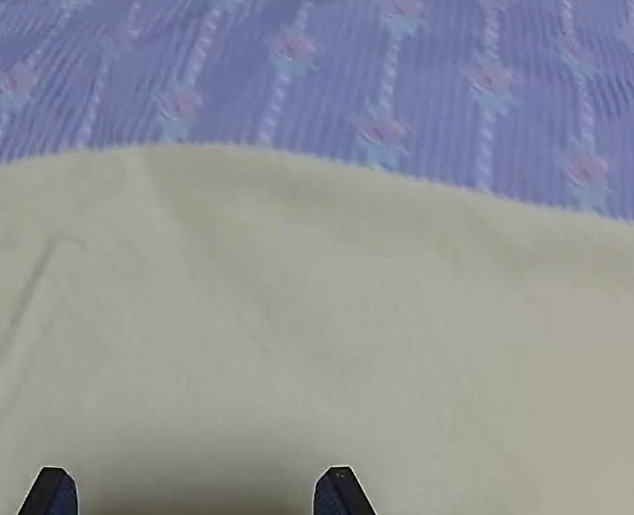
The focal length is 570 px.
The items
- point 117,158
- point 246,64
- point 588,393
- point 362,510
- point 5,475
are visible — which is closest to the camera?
point 362,510

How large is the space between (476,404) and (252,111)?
6.35 inches

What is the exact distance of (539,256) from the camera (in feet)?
0.714

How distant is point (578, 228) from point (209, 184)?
0.156 m

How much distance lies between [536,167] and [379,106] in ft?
0.255

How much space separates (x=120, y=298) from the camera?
20.1 cm

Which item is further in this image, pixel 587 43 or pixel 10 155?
pixel 587 43

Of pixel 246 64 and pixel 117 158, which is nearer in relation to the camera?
pixel 117 158

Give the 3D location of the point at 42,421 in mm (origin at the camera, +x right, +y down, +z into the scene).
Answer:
(-96, 58, 178)

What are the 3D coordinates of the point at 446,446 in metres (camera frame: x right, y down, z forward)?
(0.046, 0.062, 0.183)

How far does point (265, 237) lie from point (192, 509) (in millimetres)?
103

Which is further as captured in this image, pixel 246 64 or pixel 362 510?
pixel 246 64

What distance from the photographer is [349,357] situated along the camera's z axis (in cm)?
19.6

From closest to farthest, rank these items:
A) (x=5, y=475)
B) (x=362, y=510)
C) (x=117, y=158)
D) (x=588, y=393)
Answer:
(x=362, y=510)
(x=5, y=475)
(x=588, y=393)
(x=117, y=158)

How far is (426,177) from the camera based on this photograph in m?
0.241

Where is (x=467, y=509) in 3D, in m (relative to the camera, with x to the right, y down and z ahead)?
(0.054, 0.081, 0.173)

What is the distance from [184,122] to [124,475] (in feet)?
0.531

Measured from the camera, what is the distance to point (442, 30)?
0.288 meters

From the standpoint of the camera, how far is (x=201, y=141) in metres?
0.251

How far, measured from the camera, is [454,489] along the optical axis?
176 mm

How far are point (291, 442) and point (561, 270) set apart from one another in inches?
4.97

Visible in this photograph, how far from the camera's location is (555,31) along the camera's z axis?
29.3 centimetres

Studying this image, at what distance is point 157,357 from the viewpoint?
0.194 metres
